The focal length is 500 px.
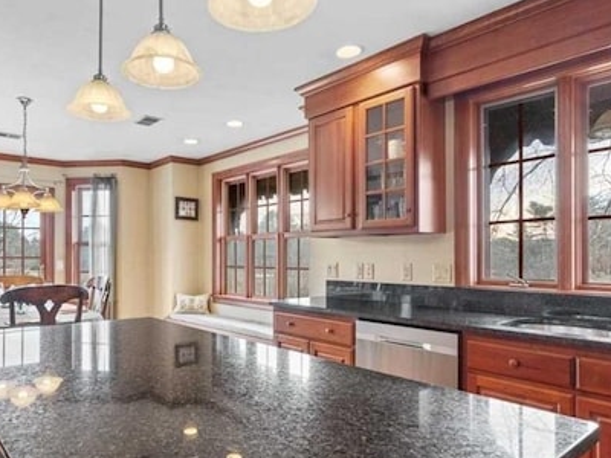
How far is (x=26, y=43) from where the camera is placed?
9.30ft

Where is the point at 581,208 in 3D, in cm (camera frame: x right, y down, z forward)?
(142, -10, 280)

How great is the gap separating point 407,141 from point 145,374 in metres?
2.34

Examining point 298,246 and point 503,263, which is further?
point 298,246

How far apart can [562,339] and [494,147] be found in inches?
56.1

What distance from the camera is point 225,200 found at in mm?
5974

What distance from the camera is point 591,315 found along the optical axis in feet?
8.66

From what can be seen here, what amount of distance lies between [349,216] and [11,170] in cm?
448

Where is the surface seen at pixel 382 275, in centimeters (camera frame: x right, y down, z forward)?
(54, 34, 368)

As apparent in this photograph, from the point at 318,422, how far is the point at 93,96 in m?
1.58

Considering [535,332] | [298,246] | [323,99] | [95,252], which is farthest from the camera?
[95,252]

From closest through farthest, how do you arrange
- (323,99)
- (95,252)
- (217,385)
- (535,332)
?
(217,385) → (535,332) → (323,99) → (95,252)

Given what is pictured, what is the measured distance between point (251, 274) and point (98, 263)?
2.02 m

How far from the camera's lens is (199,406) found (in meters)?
1.08

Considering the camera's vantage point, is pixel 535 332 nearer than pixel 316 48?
Yes

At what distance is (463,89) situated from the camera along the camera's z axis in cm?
305

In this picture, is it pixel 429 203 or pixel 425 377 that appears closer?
pixel 425 377

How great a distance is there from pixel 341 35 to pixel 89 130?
9.66ft

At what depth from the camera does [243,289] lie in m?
5.66

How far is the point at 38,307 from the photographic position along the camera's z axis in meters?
2.77

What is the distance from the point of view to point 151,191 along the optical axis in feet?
21.1

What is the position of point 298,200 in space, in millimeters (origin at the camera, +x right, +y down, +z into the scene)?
(-87, -275, 5079)

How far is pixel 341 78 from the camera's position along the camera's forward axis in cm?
353
